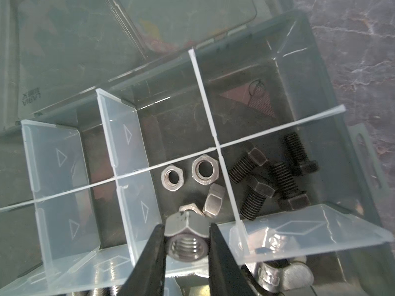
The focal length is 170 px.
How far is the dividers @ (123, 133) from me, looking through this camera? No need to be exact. 13 cm.
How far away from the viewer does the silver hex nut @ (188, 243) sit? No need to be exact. 9 cm.
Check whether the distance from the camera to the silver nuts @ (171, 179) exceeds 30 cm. No.
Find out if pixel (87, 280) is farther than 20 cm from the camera No.
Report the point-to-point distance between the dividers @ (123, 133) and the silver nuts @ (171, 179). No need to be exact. 6 cm.
